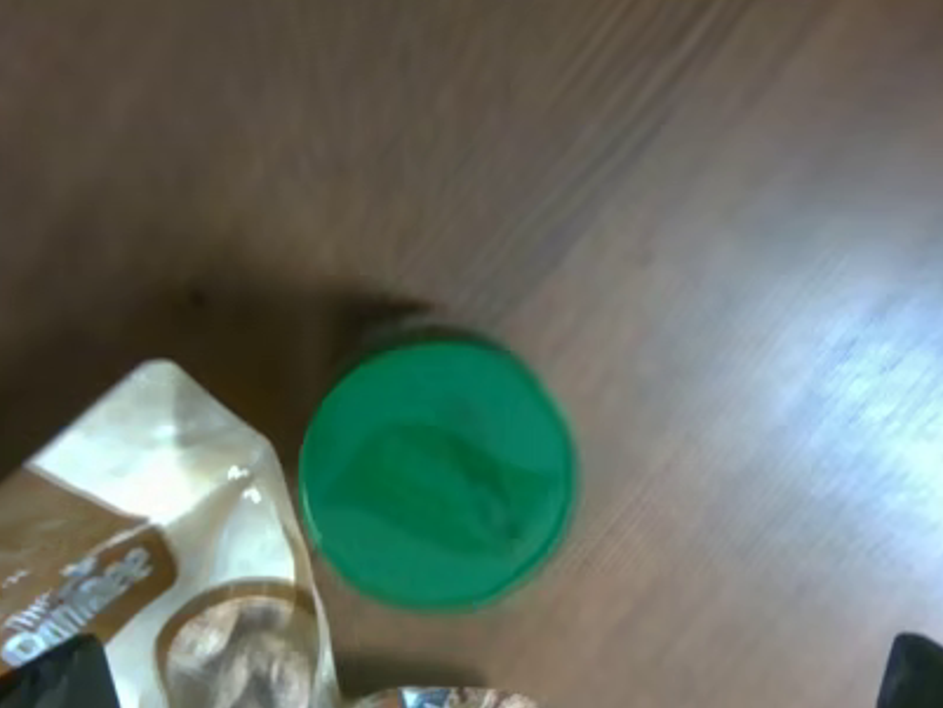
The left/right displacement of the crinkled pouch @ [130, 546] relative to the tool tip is 0.112 m to the left.
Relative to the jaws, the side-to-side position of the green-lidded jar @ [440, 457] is 0.015 m to the left.
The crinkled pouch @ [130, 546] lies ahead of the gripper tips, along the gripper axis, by 0.115 m.
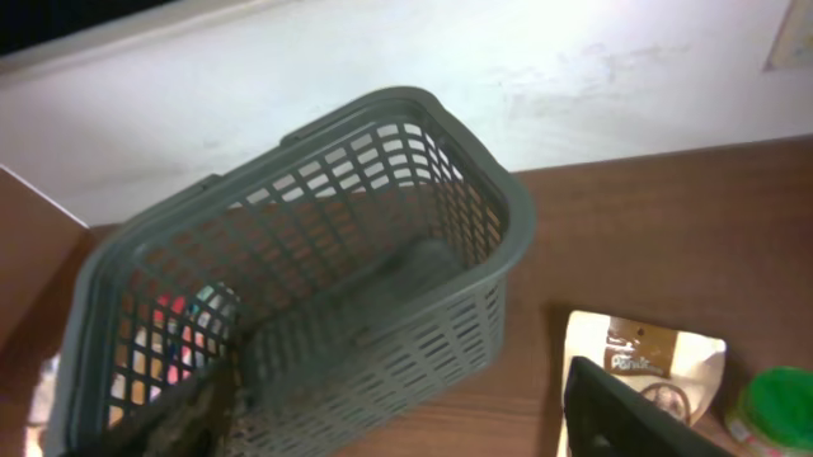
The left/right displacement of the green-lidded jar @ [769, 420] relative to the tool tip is 0.318 m to the right.
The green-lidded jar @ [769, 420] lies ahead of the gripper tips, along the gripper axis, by 0.185 m.
